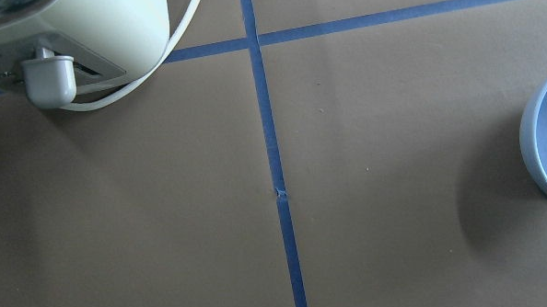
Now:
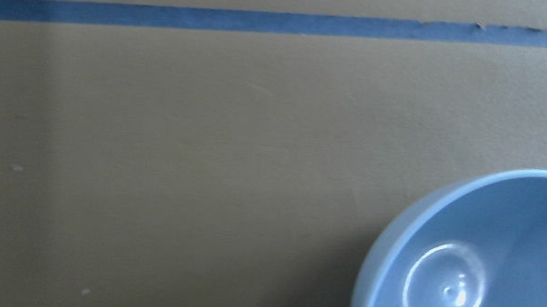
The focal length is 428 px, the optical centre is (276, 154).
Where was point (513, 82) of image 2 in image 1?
out of view
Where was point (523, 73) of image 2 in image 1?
out of view
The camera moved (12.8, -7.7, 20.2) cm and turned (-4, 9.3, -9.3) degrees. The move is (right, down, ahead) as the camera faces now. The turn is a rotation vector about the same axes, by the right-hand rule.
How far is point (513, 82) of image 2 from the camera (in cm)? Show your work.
In image 1: out of view, so can't triangulate
Estimated depth: about 20.1 cm
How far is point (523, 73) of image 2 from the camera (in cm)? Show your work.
In image 1: out of view, so can't triangulate
Estimated depth: about 20.2 cm
